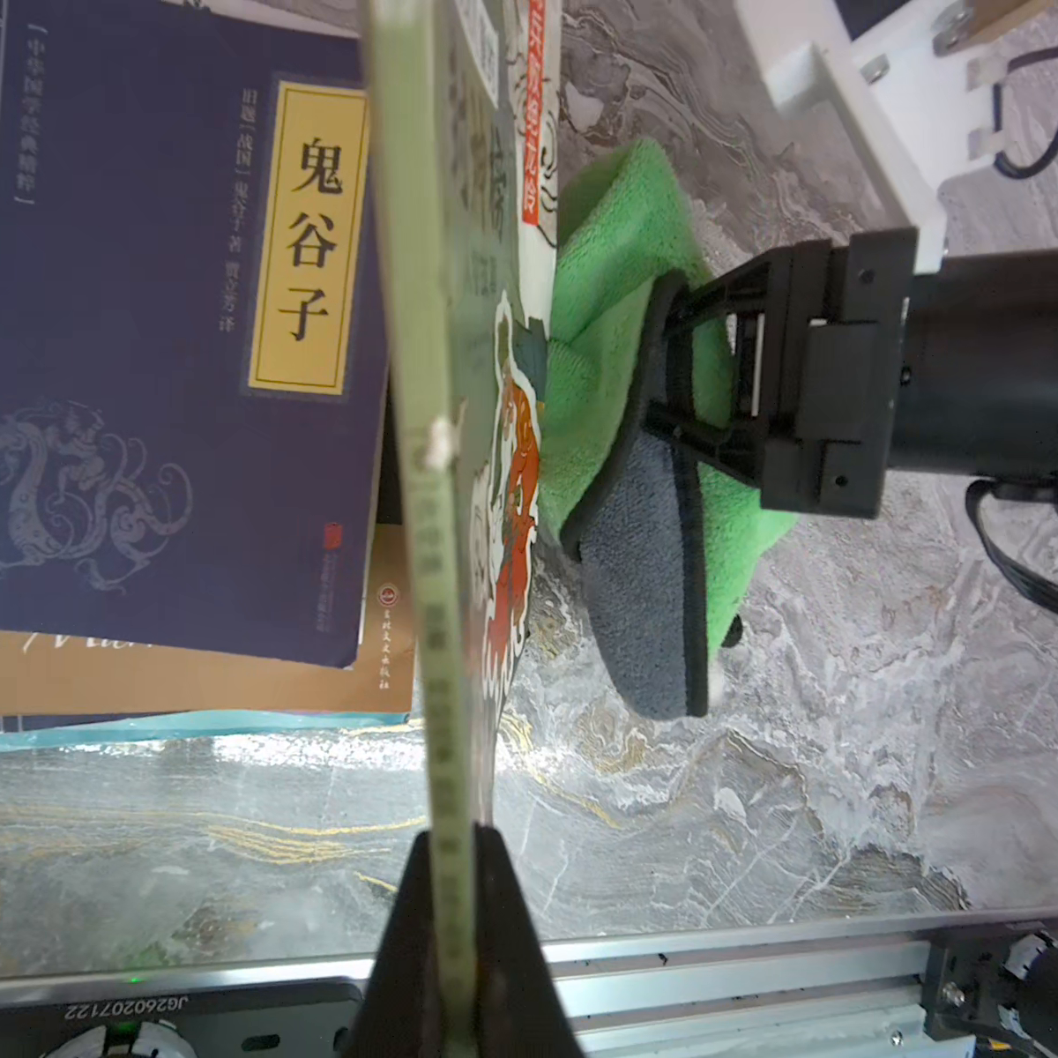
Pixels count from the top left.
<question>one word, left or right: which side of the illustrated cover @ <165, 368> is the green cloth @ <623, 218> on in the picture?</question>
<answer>Right</answer>
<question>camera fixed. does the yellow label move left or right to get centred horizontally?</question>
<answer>Right</answer>
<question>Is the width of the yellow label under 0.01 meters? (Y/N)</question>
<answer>N</answer>
